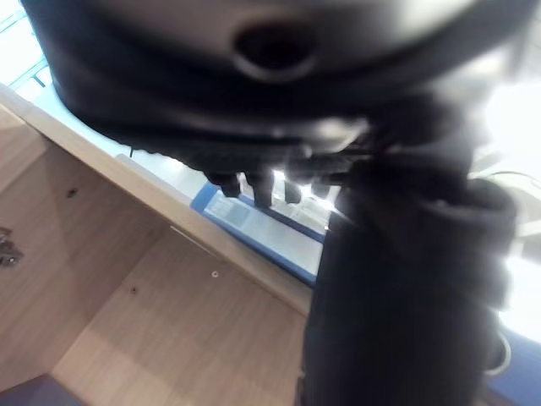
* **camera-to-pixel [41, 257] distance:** 259mm
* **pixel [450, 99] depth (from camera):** 47mm
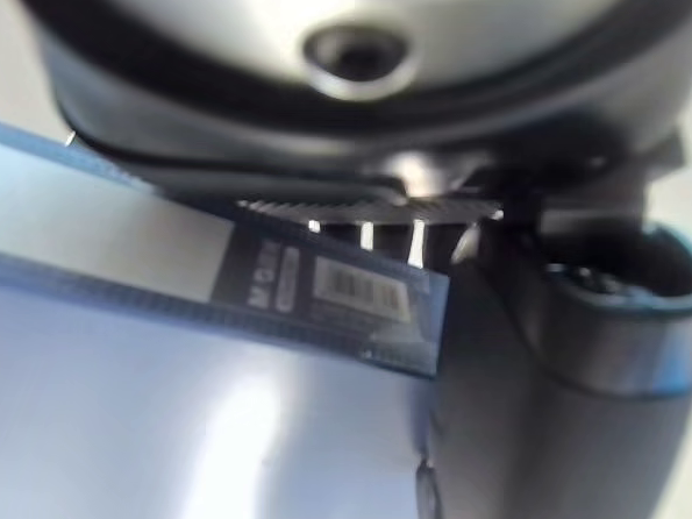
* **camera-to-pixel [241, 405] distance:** 71mm
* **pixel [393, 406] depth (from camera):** 73mm
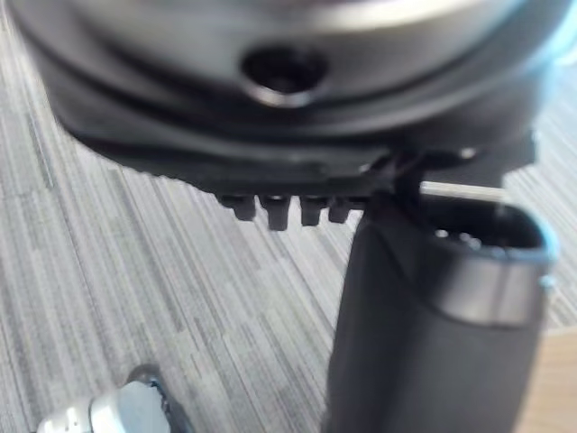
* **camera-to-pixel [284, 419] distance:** 532mm
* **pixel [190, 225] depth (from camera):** 624mm
